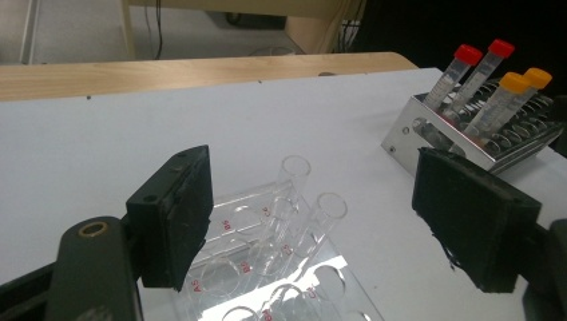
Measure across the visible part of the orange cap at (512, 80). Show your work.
True span ≈ 2.0 cm
Endpoints: (505, 76), (525, 89)
Span in the image = sqrt((525 - 505)^2 + (89 - 76)^2) = 24 px
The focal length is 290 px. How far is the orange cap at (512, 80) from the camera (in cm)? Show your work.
Depth = focal length * true span / span in the image = 290 * 2.0 / 24 = 24.2 cm
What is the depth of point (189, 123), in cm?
30.6
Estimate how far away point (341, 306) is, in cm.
14.0
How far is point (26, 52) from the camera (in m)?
1.405
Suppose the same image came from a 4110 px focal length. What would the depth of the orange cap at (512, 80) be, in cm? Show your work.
Depth = focal length * true span / span in the image = 4110 * 2.0 / 24 = 342.5 cm
